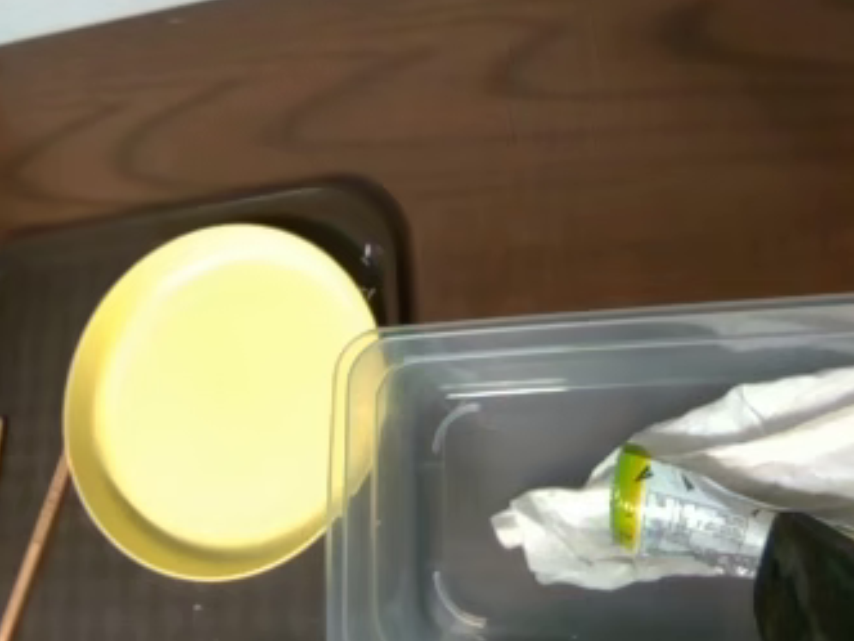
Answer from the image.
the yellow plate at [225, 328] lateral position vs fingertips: 63 millimeters to the left
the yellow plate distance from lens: 464 millimeters
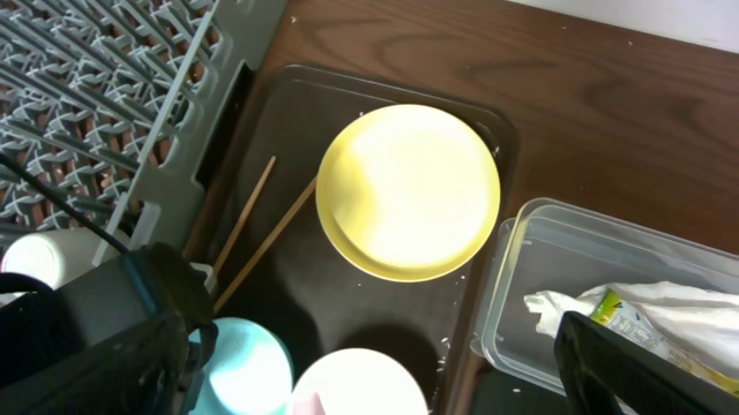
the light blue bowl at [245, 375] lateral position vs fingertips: 119 millimeters to the left
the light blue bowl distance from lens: 363 millimeters
